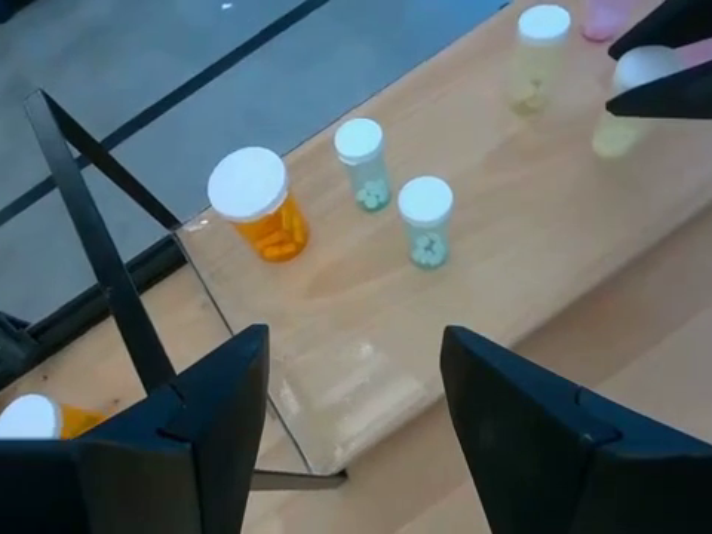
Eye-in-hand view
Prompt: Which horizontal direction in the frame leads the yellowish bottle seen at x=530, y=60 to the orange medicine bottle seen at x=249, y=195?
Response: left

Prompt: would the gripper's fingertips end up beyond the yellowish bottle seen at x=530, y=60 after going 30 cm forward? (Y/N)
Response: Y

Prompt: vertically in the picture, does the orange medicine bottle seen at x=249, y=195 go down or up to reach the yellowish bottle seen at x=530, y=60?
Response: up

Prompt: Moving forward 40 cm, would the gripper's fingertips go farther than the orange medicine bottle seen at x=249, y=195? (Y/N)
Response: Y

